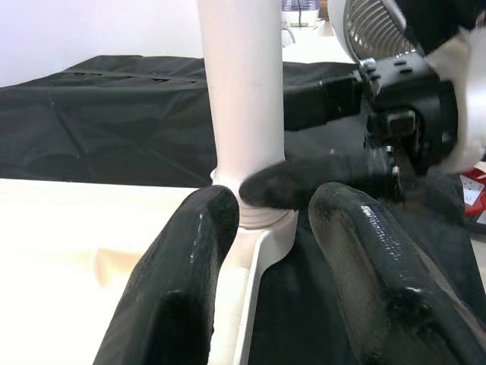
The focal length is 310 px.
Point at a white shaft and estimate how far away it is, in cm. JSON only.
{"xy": [240, 30], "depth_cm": 14.0}
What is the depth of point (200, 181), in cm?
25.3
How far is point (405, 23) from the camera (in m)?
0.14
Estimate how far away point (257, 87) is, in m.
0.16
